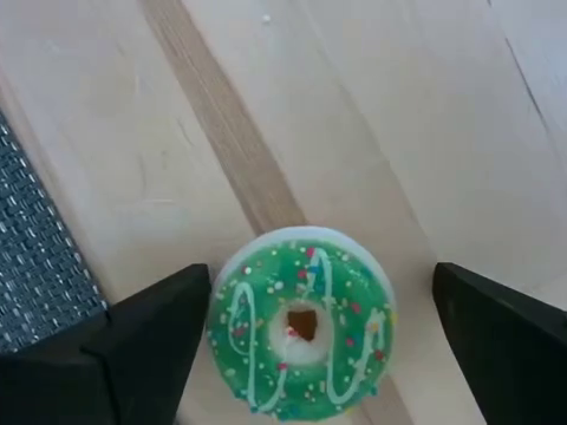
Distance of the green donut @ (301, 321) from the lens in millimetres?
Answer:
94 mm
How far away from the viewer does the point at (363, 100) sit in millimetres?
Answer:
106 mm
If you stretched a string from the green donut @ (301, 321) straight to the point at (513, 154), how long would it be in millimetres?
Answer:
75 mm
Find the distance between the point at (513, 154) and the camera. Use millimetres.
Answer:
106 mm
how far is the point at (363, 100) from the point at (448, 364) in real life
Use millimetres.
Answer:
78 mm
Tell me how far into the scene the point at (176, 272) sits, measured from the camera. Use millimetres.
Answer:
99 mm
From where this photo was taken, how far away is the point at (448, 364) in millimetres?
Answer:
107 mm
